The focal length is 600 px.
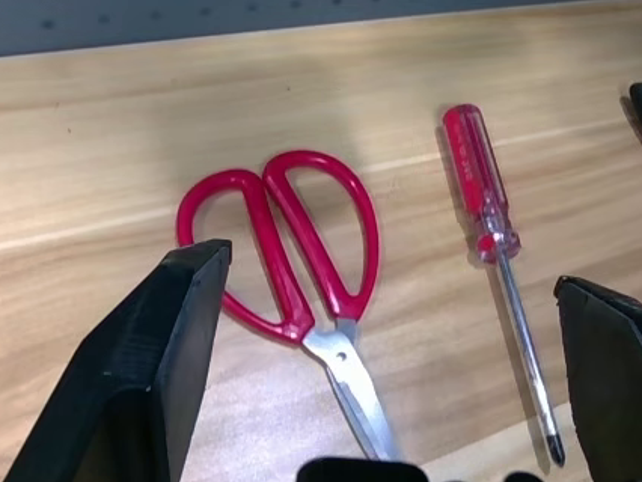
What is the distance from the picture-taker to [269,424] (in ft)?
0.763

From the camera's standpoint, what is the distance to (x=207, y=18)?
0.302 metres

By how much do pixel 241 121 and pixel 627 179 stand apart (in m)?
0.203

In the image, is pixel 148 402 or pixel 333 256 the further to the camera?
pixel 333 256

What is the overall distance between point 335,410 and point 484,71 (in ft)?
0.681

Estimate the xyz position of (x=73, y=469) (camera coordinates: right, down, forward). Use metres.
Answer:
(-0.028, 0.026, 0.068)

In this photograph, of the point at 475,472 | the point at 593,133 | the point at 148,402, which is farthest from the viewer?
the point at 593,133

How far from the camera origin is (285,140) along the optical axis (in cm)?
29.6

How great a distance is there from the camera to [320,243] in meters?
0.263

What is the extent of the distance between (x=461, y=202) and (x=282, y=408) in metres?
0.131

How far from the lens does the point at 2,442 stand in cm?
21.8

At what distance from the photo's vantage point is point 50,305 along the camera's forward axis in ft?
0.804

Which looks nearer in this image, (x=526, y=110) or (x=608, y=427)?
(x=608, y=427)

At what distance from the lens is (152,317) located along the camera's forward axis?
3.57 inches

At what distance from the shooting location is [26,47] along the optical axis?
0.905ft

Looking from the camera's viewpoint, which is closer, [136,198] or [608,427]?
[608,427]

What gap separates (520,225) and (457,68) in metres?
0.102

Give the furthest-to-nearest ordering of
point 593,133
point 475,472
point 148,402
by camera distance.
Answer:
point 593,133, point 475,472, point 148,402

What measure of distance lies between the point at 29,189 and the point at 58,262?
3.9 centimetres

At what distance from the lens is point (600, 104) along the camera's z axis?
1.077ft

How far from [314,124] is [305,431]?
0.151 meters

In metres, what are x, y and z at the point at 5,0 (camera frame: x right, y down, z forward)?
(-0.129, -0.099, 0.255)

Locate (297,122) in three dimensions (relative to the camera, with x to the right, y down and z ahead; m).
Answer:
(-0.011, -0.059, 0.302)
